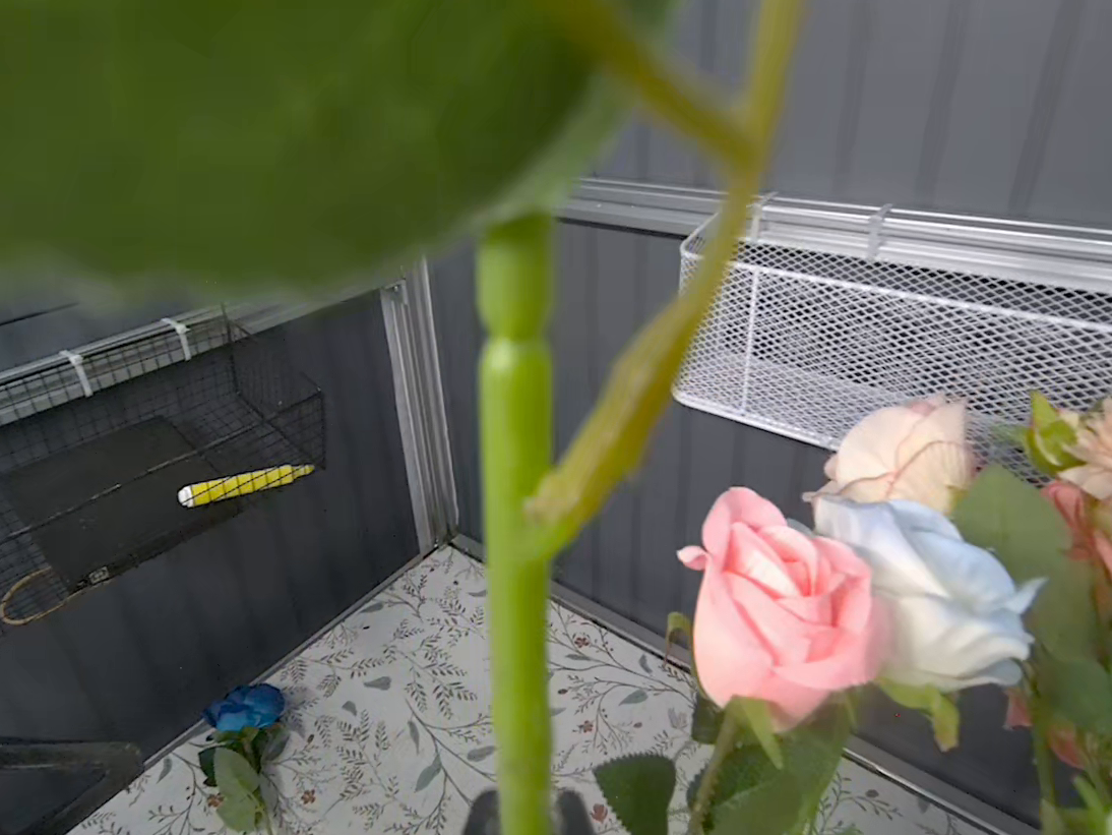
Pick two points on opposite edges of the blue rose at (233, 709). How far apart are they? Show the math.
Real span ≈ 7.7 cm
Opposite edges: (203, 714), (284, 701)
Apparent span = √((284 − 203)² + (714 − 701)²) = 82 px
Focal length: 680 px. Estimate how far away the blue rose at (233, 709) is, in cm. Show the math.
Depth = focal length × real span ÷ apparent span = 680 × 7.7 ÷ 82 = 63.9 cm
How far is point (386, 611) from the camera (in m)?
0.86
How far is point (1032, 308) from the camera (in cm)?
42.8
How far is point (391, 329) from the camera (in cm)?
86.2
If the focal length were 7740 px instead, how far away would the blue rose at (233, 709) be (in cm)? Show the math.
Depth = focal length × real span ÷ apparent span = 7740 × 7.7 ÷ 82 = 726.8 cm
